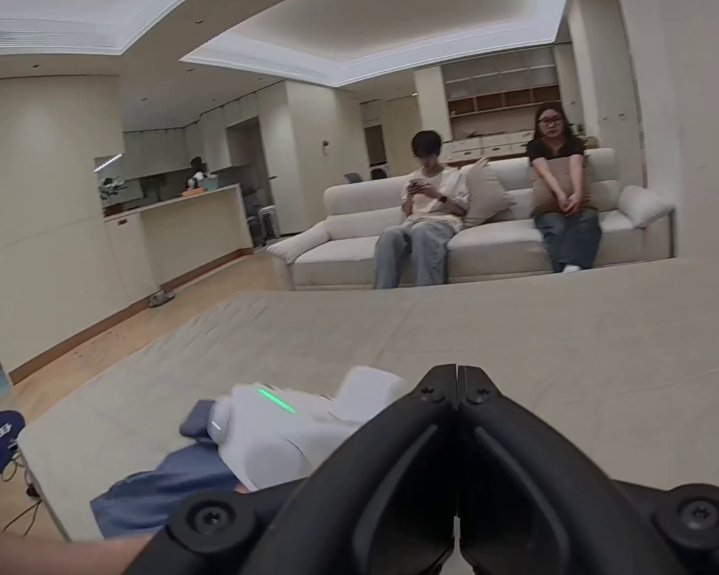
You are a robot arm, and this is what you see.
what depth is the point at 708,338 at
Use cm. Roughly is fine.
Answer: 45 cm from the camera.
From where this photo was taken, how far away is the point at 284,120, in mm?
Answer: 4924 mm, roughly.
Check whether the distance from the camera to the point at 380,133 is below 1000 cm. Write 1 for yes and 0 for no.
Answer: 1
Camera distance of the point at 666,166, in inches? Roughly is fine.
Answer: The camera is 51 in from the point at 666,166.
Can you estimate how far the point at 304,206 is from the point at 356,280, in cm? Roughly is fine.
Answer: 330 cm
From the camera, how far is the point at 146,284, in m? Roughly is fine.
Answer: Looks like 3.39 m.
